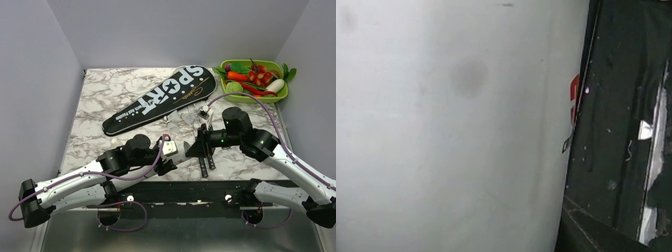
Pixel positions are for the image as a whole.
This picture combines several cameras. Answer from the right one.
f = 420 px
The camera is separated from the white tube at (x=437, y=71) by 7 cm.
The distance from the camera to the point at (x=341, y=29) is 7 cm.
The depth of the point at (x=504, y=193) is 8 cm.
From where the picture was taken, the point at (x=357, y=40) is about 7 cm away.
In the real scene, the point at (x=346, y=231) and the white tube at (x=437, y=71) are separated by 4 cm, point to point.
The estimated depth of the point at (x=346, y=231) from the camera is 8 cm.
